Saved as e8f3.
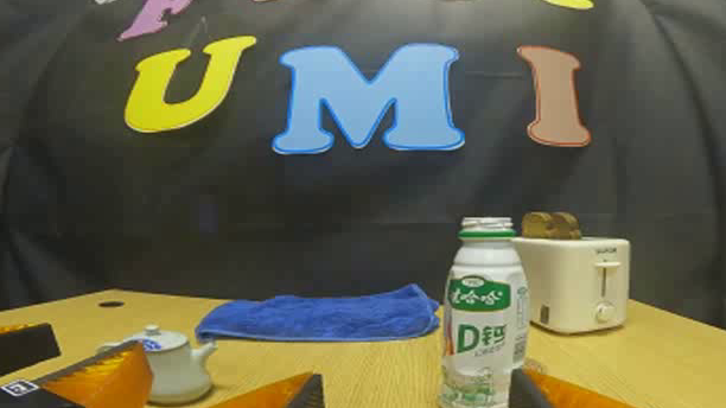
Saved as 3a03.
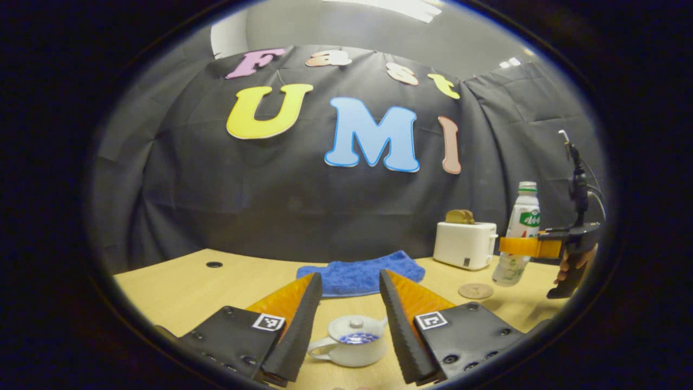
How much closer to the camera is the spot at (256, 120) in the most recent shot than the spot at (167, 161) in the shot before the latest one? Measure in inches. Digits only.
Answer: 5.8
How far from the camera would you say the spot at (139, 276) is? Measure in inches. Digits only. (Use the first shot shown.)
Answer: 27.7
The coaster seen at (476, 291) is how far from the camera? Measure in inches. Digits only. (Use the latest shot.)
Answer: 11.7
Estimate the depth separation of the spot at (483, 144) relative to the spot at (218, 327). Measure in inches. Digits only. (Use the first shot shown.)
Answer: 8.9
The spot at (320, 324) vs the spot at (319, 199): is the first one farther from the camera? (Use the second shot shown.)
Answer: no
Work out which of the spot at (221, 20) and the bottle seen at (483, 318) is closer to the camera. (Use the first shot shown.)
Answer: bottle seen at (483, 318)
